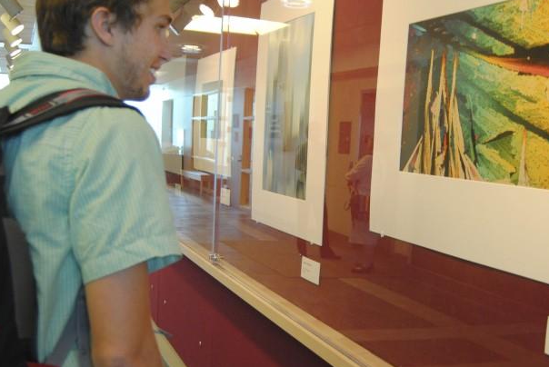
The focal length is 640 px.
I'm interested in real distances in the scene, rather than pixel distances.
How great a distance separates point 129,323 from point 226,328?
2.47 metres

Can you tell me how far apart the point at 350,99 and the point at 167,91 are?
3.33 metres

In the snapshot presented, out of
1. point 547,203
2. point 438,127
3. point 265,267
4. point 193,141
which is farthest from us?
point 193,141

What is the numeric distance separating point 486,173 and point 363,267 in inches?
27.0

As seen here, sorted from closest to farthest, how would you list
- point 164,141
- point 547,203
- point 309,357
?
point 547,203 → point 309,357 → point 164,141

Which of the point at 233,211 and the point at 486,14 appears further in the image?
the point at 233,211

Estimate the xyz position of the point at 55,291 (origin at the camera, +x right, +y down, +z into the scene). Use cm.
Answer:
(-38, 19, 111)

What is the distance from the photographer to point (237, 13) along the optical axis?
3.58 m

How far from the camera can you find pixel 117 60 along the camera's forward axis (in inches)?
52.3

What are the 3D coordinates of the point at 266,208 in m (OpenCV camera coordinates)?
(-0.04, 0.12, 3.08)

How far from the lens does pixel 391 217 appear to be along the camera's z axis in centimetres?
196

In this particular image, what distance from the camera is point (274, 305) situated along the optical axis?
2672mm

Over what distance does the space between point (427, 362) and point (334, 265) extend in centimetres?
63

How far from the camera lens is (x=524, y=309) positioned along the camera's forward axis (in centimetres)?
142

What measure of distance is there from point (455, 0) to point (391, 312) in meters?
0.92

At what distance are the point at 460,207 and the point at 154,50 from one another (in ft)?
2.84

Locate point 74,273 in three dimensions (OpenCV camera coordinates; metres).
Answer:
(-0.35, 0.16, 1.12)

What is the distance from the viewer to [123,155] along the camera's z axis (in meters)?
1.10

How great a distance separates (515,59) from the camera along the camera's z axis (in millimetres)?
1460

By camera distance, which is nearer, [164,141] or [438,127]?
[438,127]

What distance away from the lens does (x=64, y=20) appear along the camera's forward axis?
1.29 m

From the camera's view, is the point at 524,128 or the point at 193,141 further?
the point at 193,141

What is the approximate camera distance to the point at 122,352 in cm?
108
